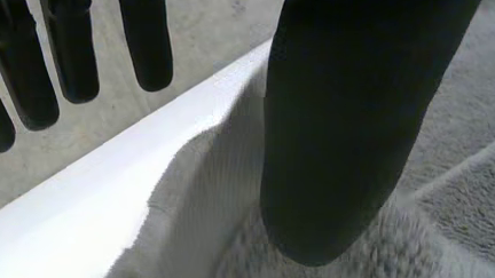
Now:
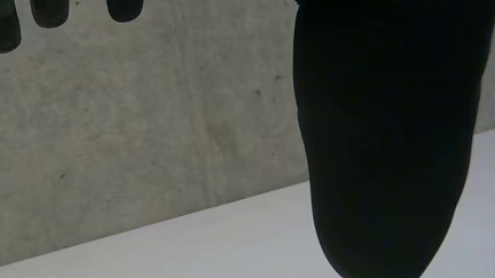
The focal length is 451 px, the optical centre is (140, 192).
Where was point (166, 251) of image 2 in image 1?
[116, 163]
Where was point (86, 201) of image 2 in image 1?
[24, 145]
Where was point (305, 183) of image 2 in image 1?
[230, 65]
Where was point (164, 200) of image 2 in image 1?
[101, 121]
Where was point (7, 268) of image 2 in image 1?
out of view
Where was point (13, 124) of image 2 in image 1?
out of view
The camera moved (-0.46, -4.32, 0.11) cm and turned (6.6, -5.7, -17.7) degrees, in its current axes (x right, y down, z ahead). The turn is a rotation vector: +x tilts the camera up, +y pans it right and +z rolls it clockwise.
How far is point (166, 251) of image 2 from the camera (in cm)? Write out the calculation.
Match in image 1: (116, 163)
Lens distortion: small
With the camera's turn undone = (116, 163) rotated by (-6.6, 5.7, 17.7) degrees = (162, 215)
Parallax in y = 215 - 251 = -36 px
Pixels from centre = 215 - 192 = 23 px
Depth = (focal length * move down - pixels from centre * move ahead) / parallax = (451 * (-4.32) - 23 * 0.11) / (-36) = (-1948.32 - 2.53) / (-36) = -1950.85 / (-36) = 54.2 cm
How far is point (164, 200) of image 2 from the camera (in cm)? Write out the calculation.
Match in image 1: (101, 121)
Lens distortion: small
With the camera's turn undone = (101, 121) rotated by (-6.6, 5.7, 17.7) degrees = (161, 171)
Parallax in y = 171 - 200 = -29 px
Pixels from centre = 171 - 192 = -21 px
Depth = (focal length * move down - pixels from centre * move ahead) / parallax = (451 * (-4.32) - (-21) * 0.11) / (-29) = (-1948.32 - (-2.31)) / (-29) = -1946.01 / (-29) = 67.1 cm
